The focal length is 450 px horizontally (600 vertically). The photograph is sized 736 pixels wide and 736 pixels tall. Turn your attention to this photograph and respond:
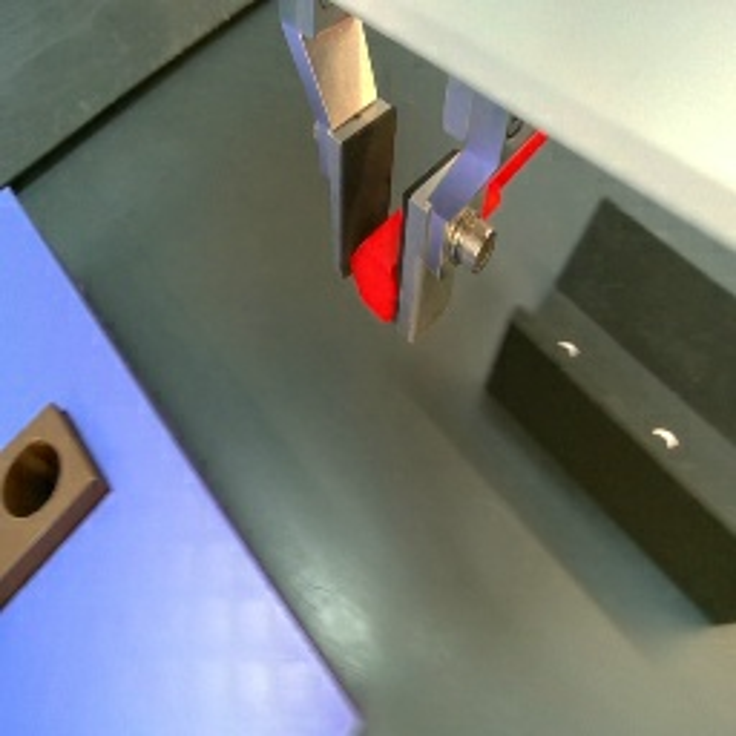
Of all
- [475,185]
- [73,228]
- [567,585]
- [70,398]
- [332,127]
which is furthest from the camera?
[73,228]

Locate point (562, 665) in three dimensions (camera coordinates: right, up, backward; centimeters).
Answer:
(8.2, -8.9, -18.0)

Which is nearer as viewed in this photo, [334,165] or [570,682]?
[334,165]

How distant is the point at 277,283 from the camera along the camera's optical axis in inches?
9.86

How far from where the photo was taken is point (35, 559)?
5.65 inches

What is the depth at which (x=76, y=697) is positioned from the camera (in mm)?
134

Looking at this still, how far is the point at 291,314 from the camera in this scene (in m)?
0.243

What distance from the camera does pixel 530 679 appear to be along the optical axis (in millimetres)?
179

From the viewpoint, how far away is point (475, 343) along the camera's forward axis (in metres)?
0.233

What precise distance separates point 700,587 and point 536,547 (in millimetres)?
62

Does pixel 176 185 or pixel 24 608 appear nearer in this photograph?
pixel 24 608

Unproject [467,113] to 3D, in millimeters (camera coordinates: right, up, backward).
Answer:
(23, 41, -96)

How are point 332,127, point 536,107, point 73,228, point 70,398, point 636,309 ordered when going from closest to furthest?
point 536,107
point 332,127
point 70,398
point 636,309
point 73,228

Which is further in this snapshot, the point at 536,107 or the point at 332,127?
the point at 332,127

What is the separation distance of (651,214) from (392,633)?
0.751 ft

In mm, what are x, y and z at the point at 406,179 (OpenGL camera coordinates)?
(29, 88, -275)

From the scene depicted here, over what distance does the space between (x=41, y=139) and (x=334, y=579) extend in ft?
0.894

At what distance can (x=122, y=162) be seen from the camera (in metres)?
0.288

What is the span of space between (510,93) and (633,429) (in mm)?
132

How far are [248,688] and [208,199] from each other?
214 mm

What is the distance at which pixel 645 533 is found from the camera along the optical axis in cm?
18.6

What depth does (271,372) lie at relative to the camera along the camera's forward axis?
23.1 centimetres

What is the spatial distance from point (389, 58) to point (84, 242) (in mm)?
219
